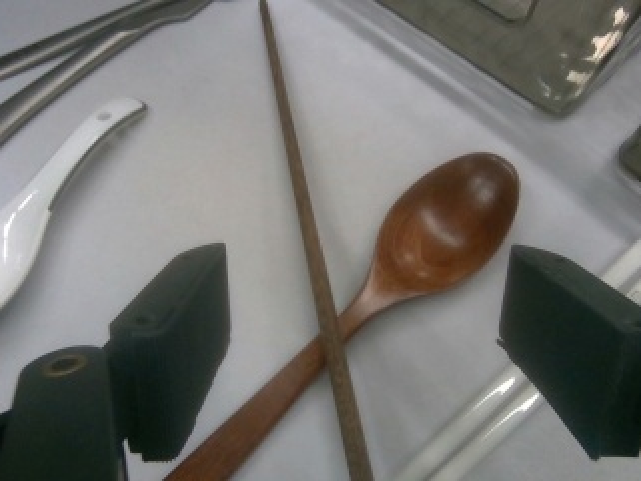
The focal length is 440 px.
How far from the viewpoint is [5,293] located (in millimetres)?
164

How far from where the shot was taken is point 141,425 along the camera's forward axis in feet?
0.22

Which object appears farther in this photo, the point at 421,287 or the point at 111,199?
the point at 111,199

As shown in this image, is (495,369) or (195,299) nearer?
(195,299)

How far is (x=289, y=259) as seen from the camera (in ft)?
0.58

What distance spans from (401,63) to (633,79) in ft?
0.36

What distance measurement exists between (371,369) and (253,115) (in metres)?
0.13

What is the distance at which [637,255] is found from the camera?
0.546 feet

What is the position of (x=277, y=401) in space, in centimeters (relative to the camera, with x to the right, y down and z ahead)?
(-1.5, 5.5, 14.8)

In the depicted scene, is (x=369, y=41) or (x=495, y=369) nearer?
(x=495, y=369)

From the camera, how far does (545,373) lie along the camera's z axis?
83mm

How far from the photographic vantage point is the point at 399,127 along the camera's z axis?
199 mm

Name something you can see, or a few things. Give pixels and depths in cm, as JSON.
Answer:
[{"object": "wooden spoon", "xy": [423, 241], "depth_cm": 16.0}]

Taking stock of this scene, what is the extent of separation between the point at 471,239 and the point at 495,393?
5.5 cm

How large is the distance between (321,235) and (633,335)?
126mm

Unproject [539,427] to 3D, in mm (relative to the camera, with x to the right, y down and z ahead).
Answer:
(74, 64, 146)

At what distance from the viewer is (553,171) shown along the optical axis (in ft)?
0.61

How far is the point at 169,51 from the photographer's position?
22.8 cm
